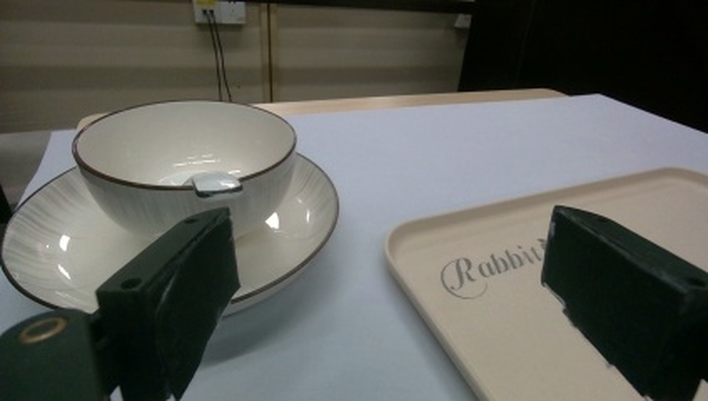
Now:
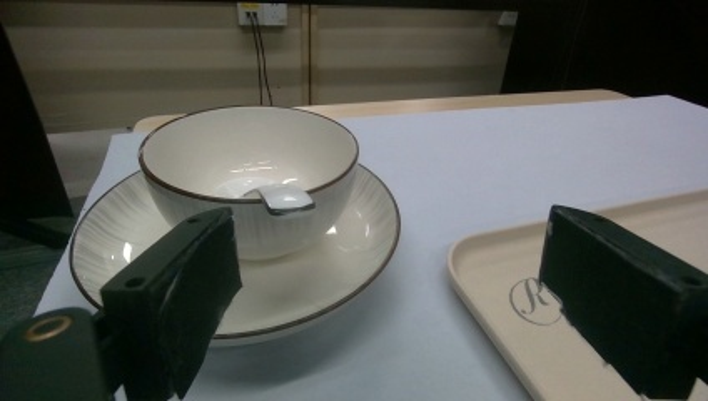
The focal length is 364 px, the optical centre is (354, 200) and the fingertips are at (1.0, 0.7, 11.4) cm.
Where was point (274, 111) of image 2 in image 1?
[216, 105]
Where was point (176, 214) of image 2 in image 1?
[112, 204]
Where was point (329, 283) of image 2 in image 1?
[267, 267]
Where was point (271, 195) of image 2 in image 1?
[202, 180]
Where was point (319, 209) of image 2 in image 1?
[254, 196]
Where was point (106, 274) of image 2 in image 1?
[39, 267]
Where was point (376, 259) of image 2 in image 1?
[313, 244]
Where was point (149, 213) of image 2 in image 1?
[87, 205]
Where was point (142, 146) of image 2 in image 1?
[76, 139]
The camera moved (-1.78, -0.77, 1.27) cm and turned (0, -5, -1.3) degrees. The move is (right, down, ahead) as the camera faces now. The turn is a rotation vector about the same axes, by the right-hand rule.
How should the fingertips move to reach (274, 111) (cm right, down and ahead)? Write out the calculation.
Same point in image 1: (216, 105)
Lens distortion: small
Corrected for the turn = (216, 105) rotated by (0, 5, 1.3) degrees = (253, 105)
Disparity in x = 253 - 274 = -21 px
Pixels from centre = 253 - 354 = -101 px
Depth = (focal length · move right - pixels from centre · move ahead) / disparity = (364 · (-1.78) - (-101) · 1.27) / (-21) = (-647.92 - (-128.27)) / (-21) = -519.65 / (-21) = 24.7 cm
Right of the camera = (x - centre x) · depth / focal length = (274 - 354) · 24.7 / 364 = -5.4 cm
Down from the camera = (y - centre y) · depth / focal length = (111 - 200) · 24.7 / 364 = -6.0 cm
Offset = (right, down, depth) - fingertips = (-5.4, -6.0, 24.7) - (1.0, 0.7, 11.4) = (-6.4, -6.7, 13.3) cm
Is that point where the fingertips would close? no
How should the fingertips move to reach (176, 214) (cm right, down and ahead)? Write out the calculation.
Same point in image 1: (112, 204)
Lens distortion: small, but the parallax is too slight for a reliable depth
Estimated depth ≈ 16.5 cm
Right of the camera = (x - centre x) · depth / focal length = (176 - 354) · 16.5 / 364 = -8.1 cm
Down from the camera = (y - centre y) · depth / focal length = (214 - 200) · 16.5 / 364 = 0.6 cm
Offset = (right, down, depth) - fingertips = (-8.1, 0.6, 16.5) - (1.0, 0.7, 11.4) = (-9.1, -0.1, 5.1) cm
Is that point where the fingertips would close? no
